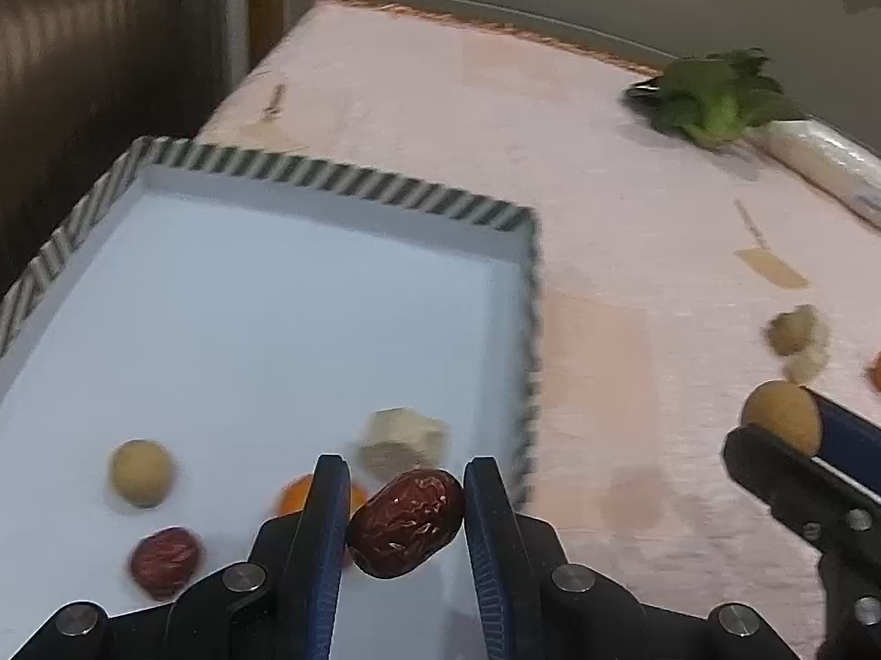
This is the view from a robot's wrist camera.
**Sweeping your eyes across this photo in one direction, from which side, left or right, should you start so that the tan round fruit at pixel (139, 473) is seen before the pale chunk?**
left

**If you cut the photo vertically between the pale chunk and the tan round fruit at pixel (139, 473), would the tan round fruit at pixel (139, 473) be on the right-hand piece?**
no

